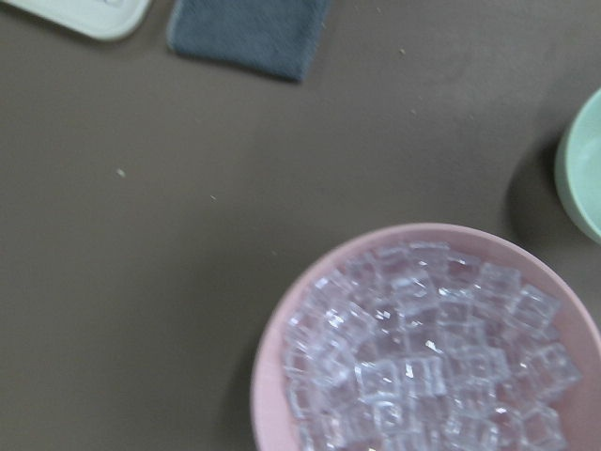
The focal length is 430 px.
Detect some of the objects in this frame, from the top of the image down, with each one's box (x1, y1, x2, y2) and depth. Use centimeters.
1. dark grey cloth: [167, 0, 330, 81]; 35.8 cm
2. pink bowl: [251, 224, 601, 451]; 27.6 cm
3. clear plastic cube: [408, 241, 450, 274]; 28.0 cm
4. clear plastic cube: [475, 262, 521, 297]; 27.0 cm
5. clear plastic cube: [390, 269, 438, 313]; 28.5 cm
6. clear plastic cube: [511, 285, 561, 334]; 26.5 cm
7. clear plastic cube: [436, 295, 473, 324]; 28.4 cm
8. clear plastic cube: [309, 334, 355, 385]; 29.7 cm
9. clear plastic cube: [284, 346, 313, 379]; 29.4 cm
10. clear plastic cube: [396, 356, 446, 397]; 29.0 cm
11. clear plastic cube: [355, 360, 401, 401]; 29.2 cm
12. clear plastic cube: [287, 380, 320, 419]; 29.8 cm
13. clear plastic cube: [449, 381, 497, 417]; 28.5 cm
14. clear plastic cube: [373, 399, 415, 435]; 29.0 cm
15. clear plastic cube: [522, 405, 567, 451]; 27.1 cm
16. clear plastic cube: [445, 413, 499, 451]; 28.5 cm

